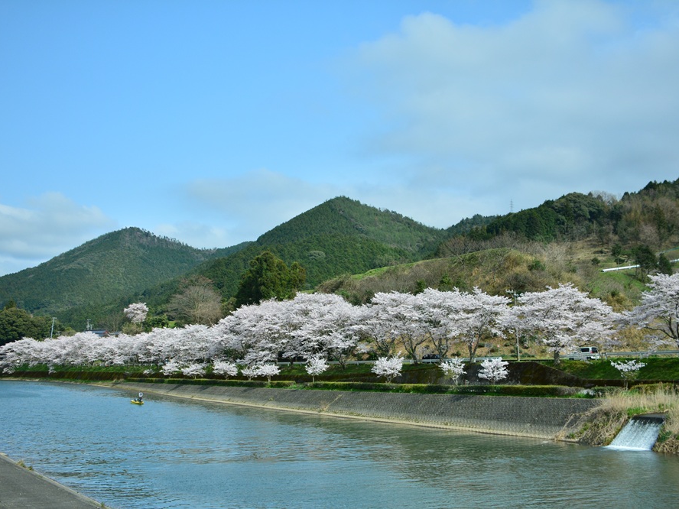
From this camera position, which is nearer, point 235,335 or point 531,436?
point 531,436

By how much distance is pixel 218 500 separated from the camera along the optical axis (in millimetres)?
22685

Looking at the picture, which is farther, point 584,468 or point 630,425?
point 630,425

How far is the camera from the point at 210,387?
70.7 m

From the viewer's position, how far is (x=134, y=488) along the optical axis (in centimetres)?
2440

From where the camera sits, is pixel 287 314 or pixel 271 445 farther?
pixel 287 314

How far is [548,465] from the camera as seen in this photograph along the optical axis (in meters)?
27.3

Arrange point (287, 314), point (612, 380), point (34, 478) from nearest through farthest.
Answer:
point (34, 478)
point (612, 380)
point (287, 314)

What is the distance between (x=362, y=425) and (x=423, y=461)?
49.4 feet

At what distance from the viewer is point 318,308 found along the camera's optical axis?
69.2 meters

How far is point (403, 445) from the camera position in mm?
34097

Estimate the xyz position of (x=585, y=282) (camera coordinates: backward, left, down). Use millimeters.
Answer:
(-75807, -30574, 3497)

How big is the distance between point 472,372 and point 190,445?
22.3 metres

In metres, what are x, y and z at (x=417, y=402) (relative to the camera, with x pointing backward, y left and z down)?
(-44.45, -5.68, 10.86)

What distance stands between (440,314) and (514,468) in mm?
25507

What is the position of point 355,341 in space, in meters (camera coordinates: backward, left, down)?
(-62.60, -1.69, 9.00)

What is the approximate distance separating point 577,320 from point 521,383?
710 cm

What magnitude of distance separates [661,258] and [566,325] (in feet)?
130

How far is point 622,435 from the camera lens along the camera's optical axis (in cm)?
3110

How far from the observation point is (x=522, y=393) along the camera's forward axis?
38303 mm

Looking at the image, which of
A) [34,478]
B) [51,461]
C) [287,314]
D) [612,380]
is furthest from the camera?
[287,314]

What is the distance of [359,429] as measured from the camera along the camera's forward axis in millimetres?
41559

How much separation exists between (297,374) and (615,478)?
148 ft
